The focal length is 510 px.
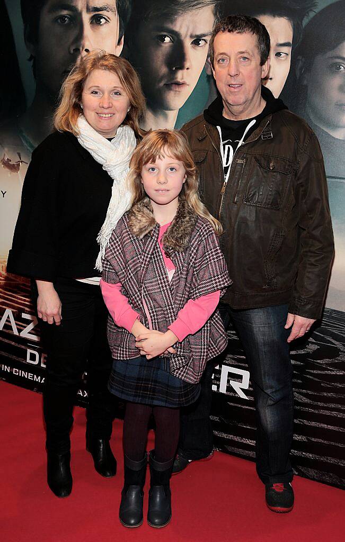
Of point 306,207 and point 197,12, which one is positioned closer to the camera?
point 306,207

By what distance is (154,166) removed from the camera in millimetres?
1846

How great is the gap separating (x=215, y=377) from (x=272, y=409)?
1.85 ft

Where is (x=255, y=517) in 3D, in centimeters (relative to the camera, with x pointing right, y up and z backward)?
(35, -104, -215)

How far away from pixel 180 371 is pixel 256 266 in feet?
1.67

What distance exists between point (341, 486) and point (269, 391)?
71 cm

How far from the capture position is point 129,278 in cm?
188

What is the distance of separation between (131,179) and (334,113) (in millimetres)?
961

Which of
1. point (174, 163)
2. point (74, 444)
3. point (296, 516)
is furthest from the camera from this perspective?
point (74, 444)

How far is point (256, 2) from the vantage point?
2.27m

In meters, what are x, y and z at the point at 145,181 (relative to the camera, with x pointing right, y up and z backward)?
(-0.10, 0.33, -1.86)

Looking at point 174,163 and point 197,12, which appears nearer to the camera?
point 174,163

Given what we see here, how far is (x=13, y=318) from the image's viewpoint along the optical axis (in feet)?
10.9

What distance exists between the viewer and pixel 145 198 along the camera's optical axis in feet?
6.37

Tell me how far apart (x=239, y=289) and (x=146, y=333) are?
17.4 inches

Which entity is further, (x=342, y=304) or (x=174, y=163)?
(x=342, y=304)

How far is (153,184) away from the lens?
1.83 metres

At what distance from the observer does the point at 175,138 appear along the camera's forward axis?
185 centimetres

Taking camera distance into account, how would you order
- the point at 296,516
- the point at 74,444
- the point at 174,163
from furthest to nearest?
the point at 74,444
the point at 296,516
the point at 174,163

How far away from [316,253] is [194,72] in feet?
3.76

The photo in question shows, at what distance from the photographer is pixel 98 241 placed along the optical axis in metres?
2.02

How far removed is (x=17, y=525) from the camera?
2014 millimetres

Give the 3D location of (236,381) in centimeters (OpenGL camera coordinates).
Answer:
(33, -57, -261)
